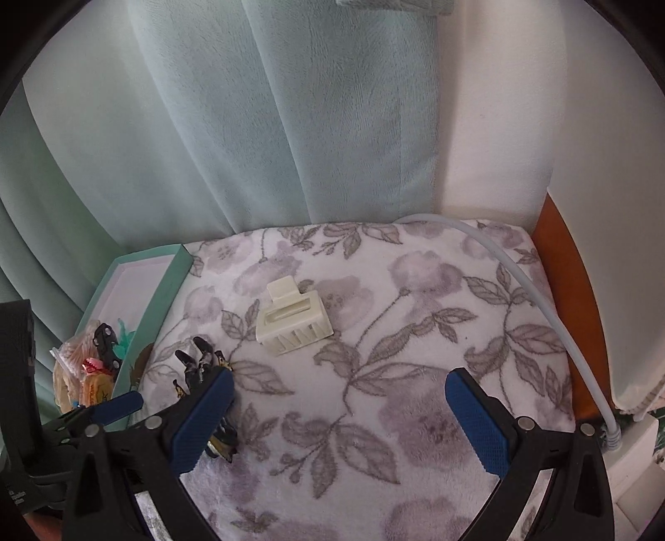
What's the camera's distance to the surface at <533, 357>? about 0.141 m
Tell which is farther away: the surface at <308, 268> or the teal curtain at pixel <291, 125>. the surface at <308, 268>
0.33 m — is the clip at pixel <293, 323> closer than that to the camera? yep
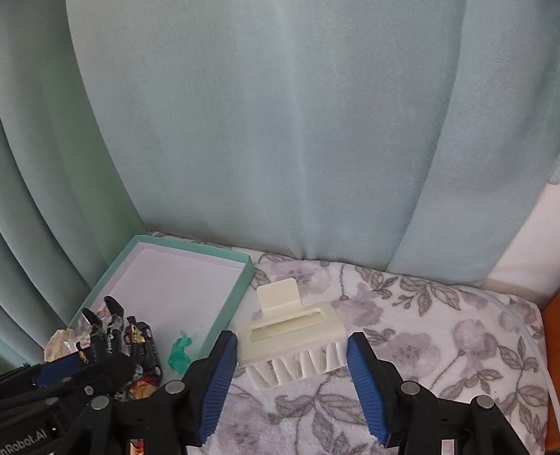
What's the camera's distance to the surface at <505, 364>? about 0.177 m
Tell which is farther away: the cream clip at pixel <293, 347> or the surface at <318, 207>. the surface at <318, 207>
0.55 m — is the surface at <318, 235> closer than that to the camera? yep
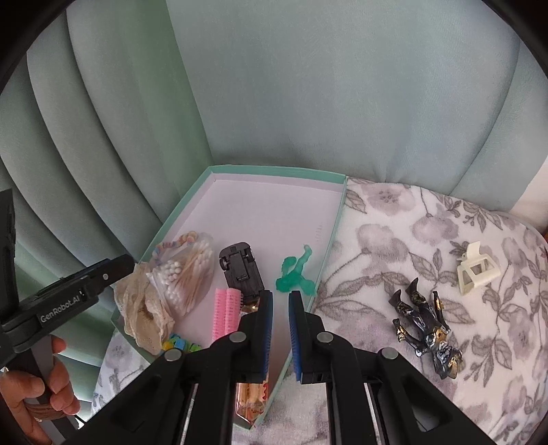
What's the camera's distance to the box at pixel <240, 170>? about 0.320 m
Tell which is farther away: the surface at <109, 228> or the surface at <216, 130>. the surface at <216, 130>
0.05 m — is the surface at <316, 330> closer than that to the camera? nope
